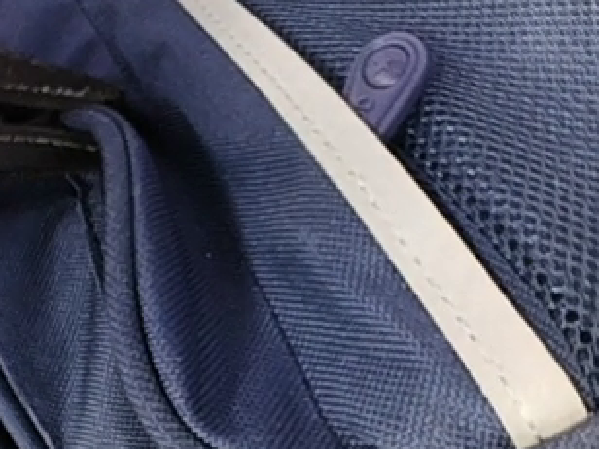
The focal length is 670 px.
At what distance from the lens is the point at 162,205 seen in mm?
104

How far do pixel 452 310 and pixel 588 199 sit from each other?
24mm

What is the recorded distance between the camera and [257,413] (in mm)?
85

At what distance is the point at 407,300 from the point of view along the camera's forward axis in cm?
8.8

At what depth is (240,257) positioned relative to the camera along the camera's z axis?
4.05 inches

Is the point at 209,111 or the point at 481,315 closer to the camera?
the point at 481,315

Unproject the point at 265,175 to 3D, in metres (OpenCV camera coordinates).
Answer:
(-0.005, -0.008, 0.106)

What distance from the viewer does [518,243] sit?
8.6 centimetres

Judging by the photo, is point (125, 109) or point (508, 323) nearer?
point (508, 323)

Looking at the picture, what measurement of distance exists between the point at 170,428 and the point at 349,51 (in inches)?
2.63

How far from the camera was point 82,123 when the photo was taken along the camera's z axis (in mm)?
121

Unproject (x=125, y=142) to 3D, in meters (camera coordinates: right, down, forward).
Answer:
(-0.029, -0.014, 0.108)

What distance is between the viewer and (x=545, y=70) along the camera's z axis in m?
0.094

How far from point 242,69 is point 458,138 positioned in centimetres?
4.1

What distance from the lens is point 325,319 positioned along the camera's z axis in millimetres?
93

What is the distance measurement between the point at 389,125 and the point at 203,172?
33 millimetres

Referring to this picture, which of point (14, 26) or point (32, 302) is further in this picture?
point (14, 26)

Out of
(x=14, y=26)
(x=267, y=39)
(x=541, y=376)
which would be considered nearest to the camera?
(x=541, y=376)

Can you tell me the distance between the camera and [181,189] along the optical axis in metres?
0.109

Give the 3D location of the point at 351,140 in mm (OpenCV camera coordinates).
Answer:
(8, -13, 100)

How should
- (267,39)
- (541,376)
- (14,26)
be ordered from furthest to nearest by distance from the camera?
1. (14,26)
2. (267,39)
3. (541,376)

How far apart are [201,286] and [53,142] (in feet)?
0.146

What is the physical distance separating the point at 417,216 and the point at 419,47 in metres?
0.028
